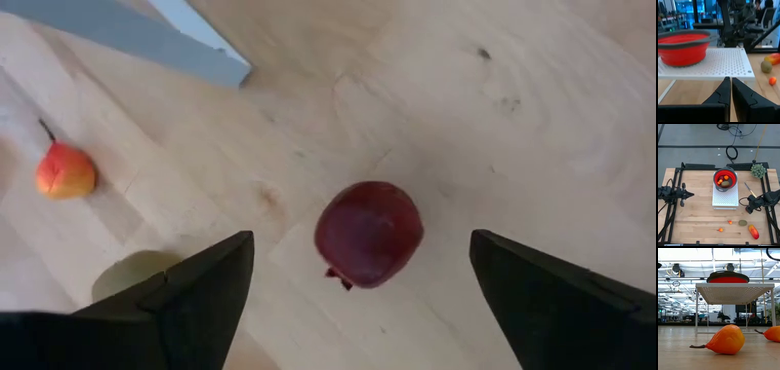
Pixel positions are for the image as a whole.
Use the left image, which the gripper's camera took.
* **forward reach from the fingertips to the dark-red ball at (x=370, y=231):** 2.4 centimeters
* **gripper lateral delta to the dark-red ball at (x=370, y=231):** 0.6 centimeters to the right
